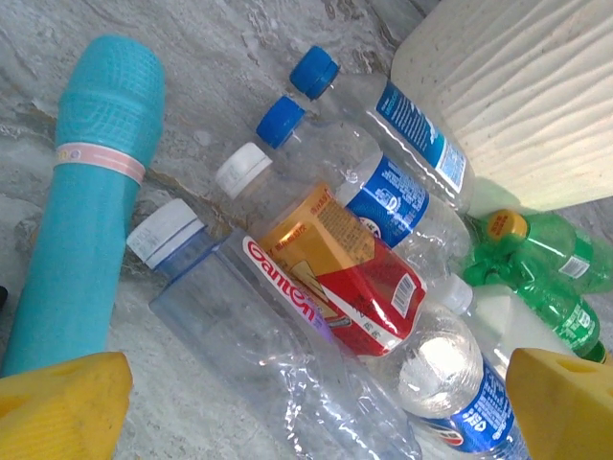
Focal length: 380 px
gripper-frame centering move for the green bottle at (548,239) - Right: 20.4 cm, then down: 7.6 cm
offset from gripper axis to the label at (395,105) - Right: 5.3 cm, then up: 3.9 cm
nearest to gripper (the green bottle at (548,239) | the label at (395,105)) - The label
